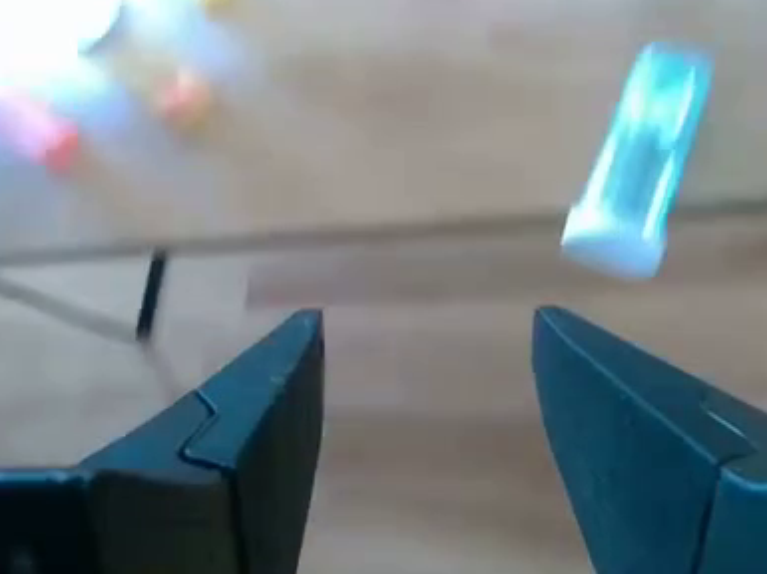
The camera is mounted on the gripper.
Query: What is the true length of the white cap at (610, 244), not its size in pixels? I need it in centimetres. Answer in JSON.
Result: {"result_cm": 2.7}
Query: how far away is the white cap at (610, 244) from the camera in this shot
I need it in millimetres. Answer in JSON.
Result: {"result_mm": 177}
